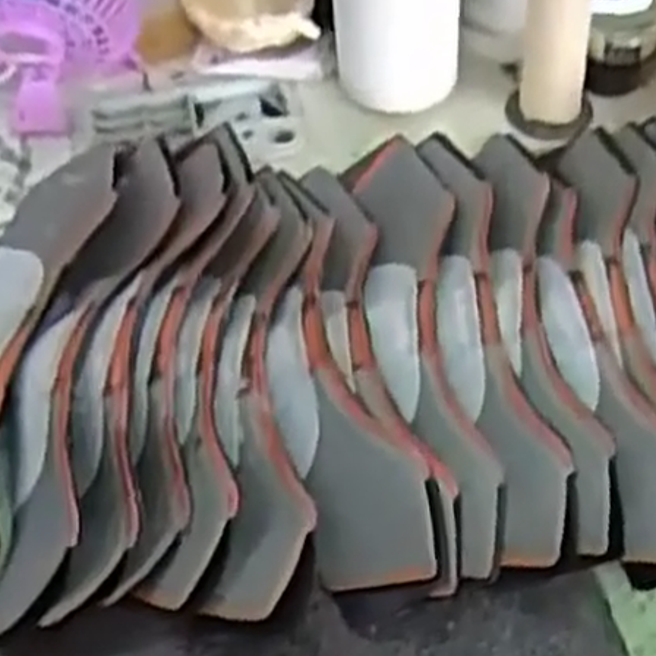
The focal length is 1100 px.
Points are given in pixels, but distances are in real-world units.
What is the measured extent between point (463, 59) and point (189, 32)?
19.2cm

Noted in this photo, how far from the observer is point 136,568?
0.543m

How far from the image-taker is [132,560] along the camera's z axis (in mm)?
545

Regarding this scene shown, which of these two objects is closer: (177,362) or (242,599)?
(242,599)

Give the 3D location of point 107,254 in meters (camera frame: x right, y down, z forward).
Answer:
(-0.128, -0.043, 0.676)

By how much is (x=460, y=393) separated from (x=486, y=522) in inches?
3.15

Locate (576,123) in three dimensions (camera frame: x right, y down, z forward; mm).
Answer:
(169, -140, 738)

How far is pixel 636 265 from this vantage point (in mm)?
633

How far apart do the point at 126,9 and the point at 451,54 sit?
0.214 metres

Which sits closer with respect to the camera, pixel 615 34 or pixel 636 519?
pixel 636 519

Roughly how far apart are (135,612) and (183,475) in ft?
0.239

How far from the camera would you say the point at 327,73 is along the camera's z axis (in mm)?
780

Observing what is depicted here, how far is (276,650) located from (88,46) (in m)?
0.412

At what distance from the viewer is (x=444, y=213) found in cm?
69.3

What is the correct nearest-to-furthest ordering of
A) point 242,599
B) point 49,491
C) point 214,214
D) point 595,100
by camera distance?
point 242,599 < point 49,491 < point 214,214 < point 595,100

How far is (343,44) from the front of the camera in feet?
2.443

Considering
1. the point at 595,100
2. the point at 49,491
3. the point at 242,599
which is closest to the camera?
the point at 242,599

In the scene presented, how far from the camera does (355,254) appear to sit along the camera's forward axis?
0.699m

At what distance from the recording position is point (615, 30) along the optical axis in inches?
28.20

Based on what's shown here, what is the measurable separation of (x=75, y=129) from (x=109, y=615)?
370 millimetres

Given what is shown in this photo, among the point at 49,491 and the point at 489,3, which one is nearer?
the point at 49,491

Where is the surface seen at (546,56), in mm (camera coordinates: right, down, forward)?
(145, -180, 719)

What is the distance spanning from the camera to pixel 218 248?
2.172 feet
